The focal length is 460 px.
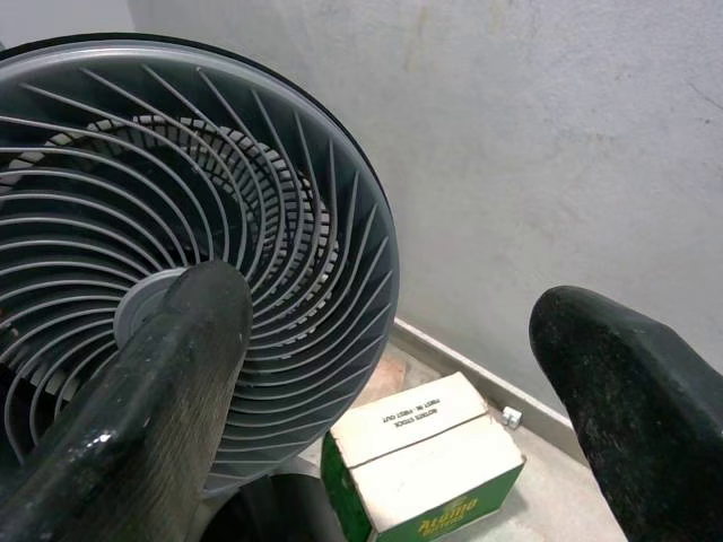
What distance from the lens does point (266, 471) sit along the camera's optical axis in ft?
0.94

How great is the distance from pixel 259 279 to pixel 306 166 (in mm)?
63

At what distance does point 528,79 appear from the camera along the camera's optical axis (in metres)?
0.60

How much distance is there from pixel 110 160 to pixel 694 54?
0.57m

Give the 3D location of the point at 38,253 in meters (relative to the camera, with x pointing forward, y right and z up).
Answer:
(0.186, -0.133, 0.008)

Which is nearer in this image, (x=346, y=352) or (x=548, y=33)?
(x=346, y=352)

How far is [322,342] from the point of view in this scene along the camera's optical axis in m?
0.28

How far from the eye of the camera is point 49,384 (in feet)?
0.69

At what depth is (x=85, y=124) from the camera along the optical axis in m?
0.18

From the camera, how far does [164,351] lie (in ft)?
0.21

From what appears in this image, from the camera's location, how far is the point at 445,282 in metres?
0.89

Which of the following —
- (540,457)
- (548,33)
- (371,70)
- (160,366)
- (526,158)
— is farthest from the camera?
(540,457)

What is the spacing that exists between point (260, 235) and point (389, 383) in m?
0.82

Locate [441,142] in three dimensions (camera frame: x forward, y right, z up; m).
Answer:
(0.731, 0.120, 0.207)

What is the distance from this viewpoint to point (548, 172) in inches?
25.29

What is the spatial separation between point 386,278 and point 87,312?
152mm

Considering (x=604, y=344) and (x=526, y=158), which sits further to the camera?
(x=526, y=158)

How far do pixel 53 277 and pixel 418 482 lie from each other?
0.64m

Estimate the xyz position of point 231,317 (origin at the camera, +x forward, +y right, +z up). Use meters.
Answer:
(0.085, -0.025, -0.008)

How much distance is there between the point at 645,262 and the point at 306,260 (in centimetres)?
55.2

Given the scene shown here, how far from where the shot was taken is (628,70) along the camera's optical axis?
0.52m

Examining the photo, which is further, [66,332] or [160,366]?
[66,332]

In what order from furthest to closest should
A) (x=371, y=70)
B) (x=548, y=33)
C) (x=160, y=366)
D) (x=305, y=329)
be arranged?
(x=371, y=70), (x=548, y=33), (x=305, y=329), (x=160, y=366)
